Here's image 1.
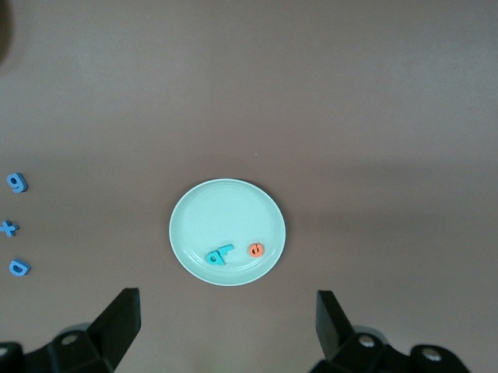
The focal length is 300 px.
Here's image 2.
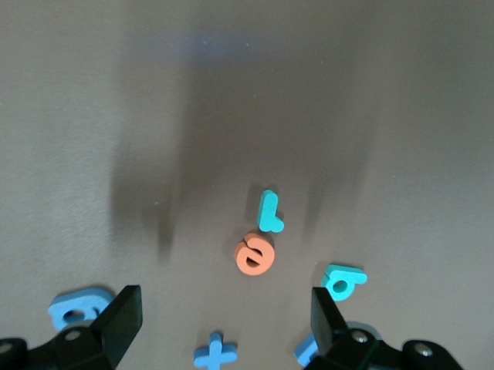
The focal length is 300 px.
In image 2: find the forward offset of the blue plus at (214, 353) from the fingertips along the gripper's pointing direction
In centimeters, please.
3.5 cm.
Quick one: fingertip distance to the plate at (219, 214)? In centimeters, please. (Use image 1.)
36.7 cm.
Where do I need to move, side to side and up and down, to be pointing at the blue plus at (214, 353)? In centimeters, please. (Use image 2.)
1.2 cm to the left / 6.1 cm down.
